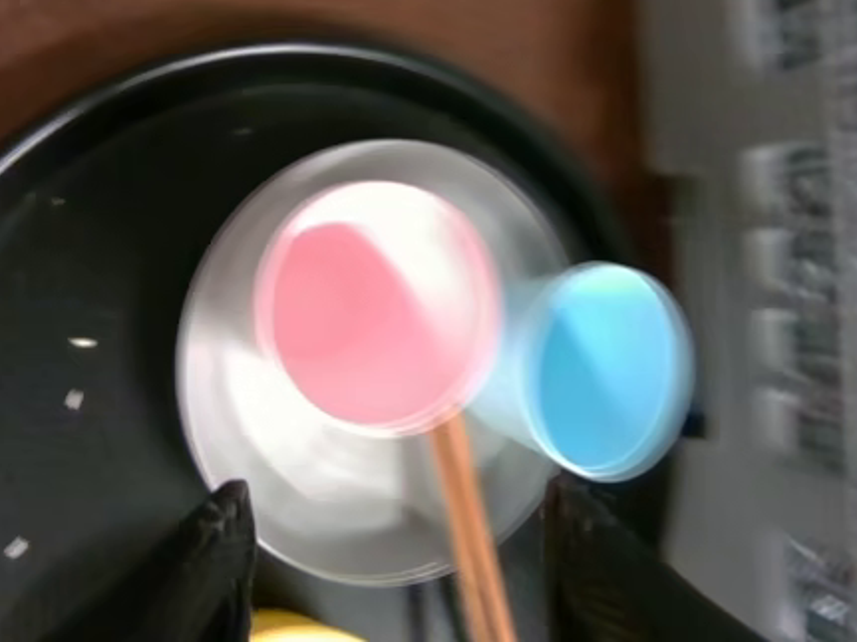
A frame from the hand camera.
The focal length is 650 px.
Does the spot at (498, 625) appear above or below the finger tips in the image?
In the image, the spot at (498, 625) is below the finger tips.

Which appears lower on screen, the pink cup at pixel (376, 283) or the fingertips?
In the photo, the fingertips appear lower than the pink cup at pixel (376, 283).

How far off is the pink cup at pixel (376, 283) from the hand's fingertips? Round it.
I estimate 11 cm.

